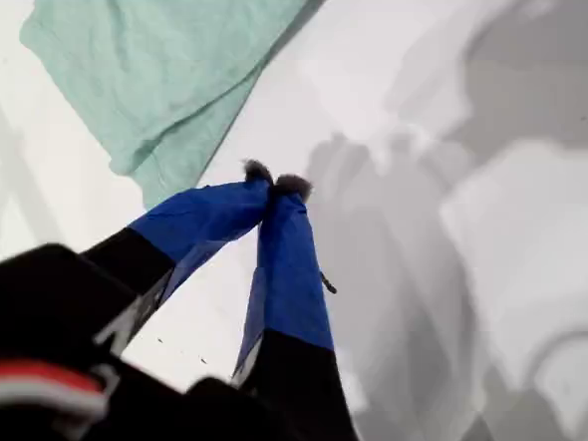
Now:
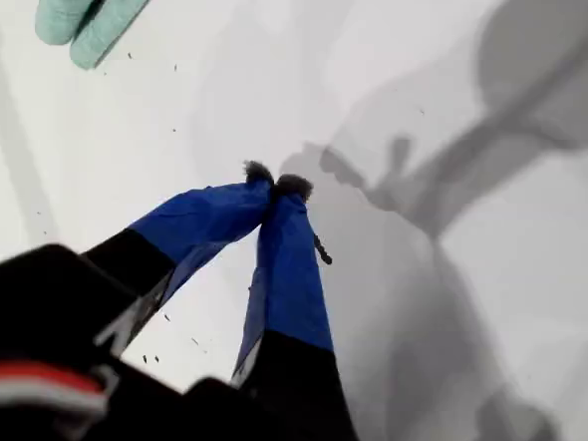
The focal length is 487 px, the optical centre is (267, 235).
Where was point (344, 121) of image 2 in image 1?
[356, 182]
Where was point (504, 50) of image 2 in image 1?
[469, 121]
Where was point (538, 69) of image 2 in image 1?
[495, 131]
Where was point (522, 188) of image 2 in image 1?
[499, 217]
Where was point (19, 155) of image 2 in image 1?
[76, 240]
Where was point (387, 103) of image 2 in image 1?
[388, 165]
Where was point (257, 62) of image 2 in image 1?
[283, 145]
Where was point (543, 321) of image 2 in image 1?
[533, 318]
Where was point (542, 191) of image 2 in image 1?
[514, 217]
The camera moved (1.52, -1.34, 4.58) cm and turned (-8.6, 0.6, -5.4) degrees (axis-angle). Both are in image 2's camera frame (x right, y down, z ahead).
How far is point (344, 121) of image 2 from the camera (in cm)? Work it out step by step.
Same point in image 1: (356, 182)
Lens distortion: small
Without the rotation = (356, 182) rotated by (8.6, -0.6, 5.4) degrees = (361, 115)
Parallax in x = 361 - 344 = 17 px
Pixels from centre = 361 - 267 = 94 px
Depth = (focal length · move right - pixels from centre · move ahead) / parallax = (487 · 1.52 - 94 · 4.58) / 17 = (740.24 - 430.52) / 17 = 309.72 / 17 = 18.2 cm
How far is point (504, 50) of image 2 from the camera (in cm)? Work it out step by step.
Same point in image 1: (469, 121)
Lens distortion: small
Without the rotation = (469, 121) rotated by (8.6, -0.6, 5.4) degrees = (486, 62)
Parallax in x = 486 - 504 = -18 px
Pixels from centre = 486 - 267 = 219 px
Depth = (focal length · move right - pixels from centre · move ahead) / parallax = (487 · 1.52 - 219 · 4.58) / (-18) = (740.24 - 1003.02) / (-18) = -262.78 / (-18) = 14.6 cm
